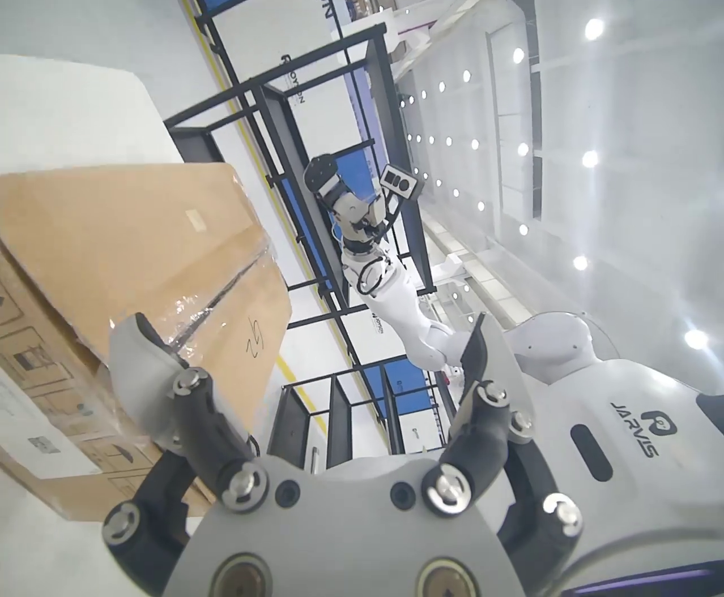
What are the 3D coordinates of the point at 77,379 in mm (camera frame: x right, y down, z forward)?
(-148, 42, 124)

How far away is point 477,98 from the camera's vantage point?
428.1cm

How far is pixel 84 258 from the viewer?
5.08 inches

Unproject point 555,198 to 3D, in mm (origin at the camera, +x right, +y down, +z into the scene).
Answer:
(2689, -1385, 3816)

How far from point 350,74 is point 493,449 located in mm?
3116

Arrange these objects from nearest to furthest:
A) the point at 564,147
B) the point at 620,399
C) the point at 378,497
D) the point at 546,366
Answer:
the point at 378,497
the point at 620,399
the point at 546,366
the point at 564,147

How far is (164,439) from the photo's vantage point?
7.0 centimetres

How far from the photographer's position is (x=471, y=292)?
16.795ft

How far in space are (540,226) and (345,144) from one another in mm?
3214

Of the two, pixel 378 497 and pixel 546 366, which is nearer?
pixel 378 497

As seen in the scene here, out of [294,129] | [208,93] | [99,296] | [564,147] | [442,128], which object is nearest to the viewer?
[99,296]

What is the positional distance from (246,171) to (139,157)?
88.66 inches

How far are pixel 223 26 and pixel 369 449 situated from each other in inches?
183.50

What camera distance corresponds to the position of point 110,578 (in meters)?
0.207

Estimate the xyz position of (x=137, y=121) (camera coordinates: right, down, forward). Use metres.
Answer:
(-0.372, -0.295, 0.408)

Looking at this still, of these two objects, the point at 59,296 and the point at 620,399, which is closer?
the point at 59,296

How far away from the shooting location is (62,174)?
4.88 inches

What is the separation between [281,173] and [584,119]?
3.510m

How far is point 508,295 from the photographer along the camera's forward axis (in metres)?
4.717

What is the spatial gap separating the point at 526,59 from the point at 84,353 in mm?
5060

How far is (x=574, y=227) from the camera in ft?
12.124

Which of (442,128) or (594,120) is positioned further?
(442,128)

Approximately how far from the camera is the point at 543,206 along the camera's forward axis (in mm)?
4039
